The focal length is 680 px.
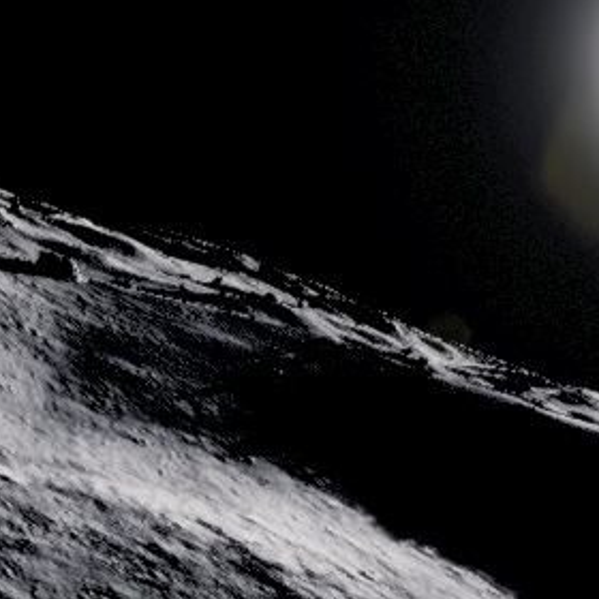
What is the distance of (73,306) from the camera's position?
53067 millimetres

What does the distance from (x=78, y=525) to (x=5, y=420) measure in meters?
10.6

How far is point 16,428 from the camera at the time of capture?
30680 millimetres

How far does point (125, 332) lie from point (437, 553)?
1142 inches

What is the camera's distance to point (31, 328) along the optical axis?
44540 millimetres

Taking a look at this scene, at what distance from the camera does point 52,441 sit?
1210 inches

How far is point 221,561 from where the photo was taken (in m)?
22.5

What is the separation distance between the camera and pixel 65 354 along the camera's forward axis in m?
43.2

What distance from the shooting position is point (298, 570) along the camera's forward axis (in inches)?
934

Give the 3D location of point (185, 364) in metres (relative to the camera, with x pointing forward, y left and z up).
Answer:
(49.43, 7.83, -5.09)

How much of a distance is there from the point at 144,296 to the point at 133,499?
41.3 m

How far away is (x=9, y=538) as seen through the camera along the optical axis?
2019 cm

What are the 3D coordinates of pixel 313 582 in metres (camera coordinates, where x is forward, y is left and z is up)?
(22.91, -0.51, -10.10)

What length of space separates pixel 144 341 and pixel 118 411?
1323cm

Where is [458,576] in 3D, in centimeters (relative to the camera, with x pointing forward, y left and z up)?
(2919, -733, -1283)

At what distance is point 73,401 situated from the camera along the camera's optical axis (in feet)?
122

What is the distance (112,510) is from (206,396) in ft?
68.2

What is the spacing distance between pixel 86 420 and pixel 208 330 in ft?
83.0
